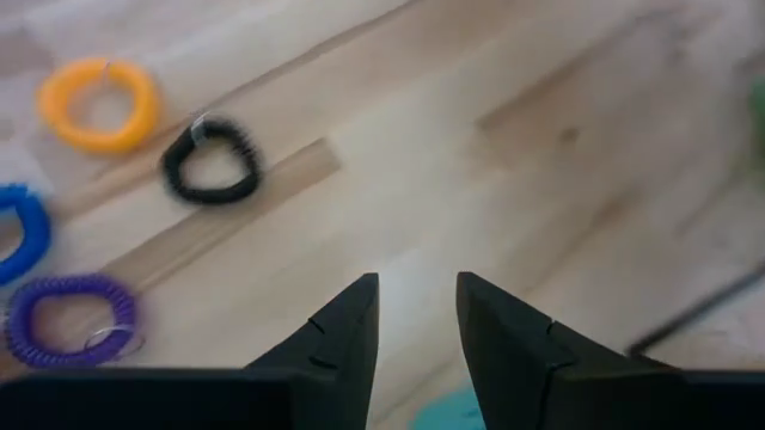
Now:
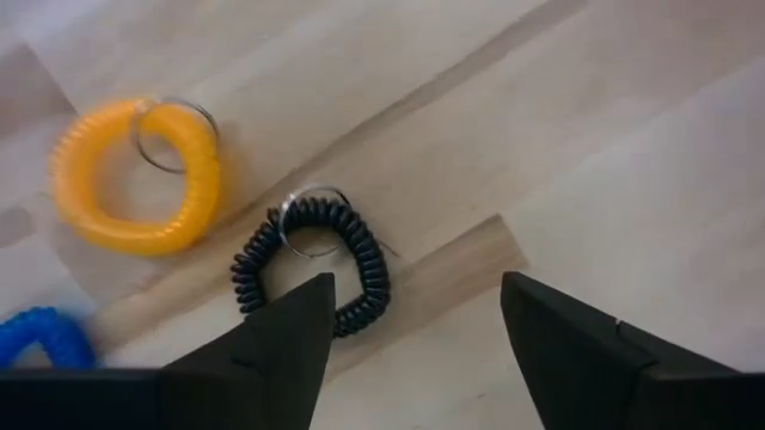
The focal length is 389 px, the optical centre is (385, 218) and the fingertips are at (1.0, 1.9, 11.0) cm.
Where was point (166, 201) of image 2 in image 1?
[119, 119]
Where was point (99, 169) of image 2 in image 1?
[73, 98]
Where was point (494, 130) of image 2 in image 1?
[322, 90]
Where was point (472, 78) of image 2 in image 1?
[312, 60]
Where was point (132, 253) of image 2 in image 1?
[90, 151]
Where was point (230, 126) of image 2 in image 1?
[166, 78]
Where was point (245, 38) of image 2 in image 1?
[179, 32]
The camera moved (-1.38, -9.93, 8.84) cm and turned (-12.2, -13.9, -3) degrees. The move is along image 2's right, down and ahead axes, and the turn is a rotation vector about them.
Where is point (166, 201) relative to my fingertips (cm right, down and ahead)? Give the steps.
In image 1: (119, 119)
Lens distortion: small
Without the rotation = (119, 119) rotated by (12.2, 13.9, 3) degrees = (233, 32)
Shift in y = 32 - 201 = -169 px
Pixels from centre = 32 - 218 = -186 px
Depth = (focal length * move down - pixels from centre * move ahead) / shift = (389 * (-9.93) - (-186) * 8.84) / (-169) = (-3862.77 - (-1644.24)) / (-169) = -2218.53 / (-169) = 13.1 cm
Right of the camera = (x - centre x) * depth / focal length = (166 - 385) * 13.1 / 389 = -7.4 cm
Down from the camera = (y - centre y) * depth / focal length = (201 - 218) * 13.1 / 389 = -0.6 cm
From the fingertips = (right, down, depth) - fingertips = (-7.4, -0.6, 13.1) - (1.0, 1.9, 11.0) = (-8.4, -2.5, 2.1) cm
Between the fingers? no
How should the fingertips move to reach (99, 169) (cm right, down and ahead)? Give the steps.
In image 1: (73, 98)
Lens distortion: small
Without the rotation = (73, 98) rotated by (12.2, 13.9, 3) degrees = (194, 12)
Shift in y = 12 - 169 = -157 px
Pixels from centre = 12 - 218 = -206 px
Depth = (focal length * move down - pixels from centre * move ahead) / shift = (389 * (-9.93) - (-206) * 8.84) / (-157) = (-3862.77 - (-1821.04)) / (-157) = -2041.73 / (-157) = 13.0 cm
Right of the camera ~ -9.7 cm
Down from the camera ~ -1.7 cm
From the fingertips = (right, down, depth) - fingertips = (-9.7, -1.7, 13.0) - (1.0, 1.9, 11.0) = (-10.7, -3.6, 2.0) cm
Between the fingers? no
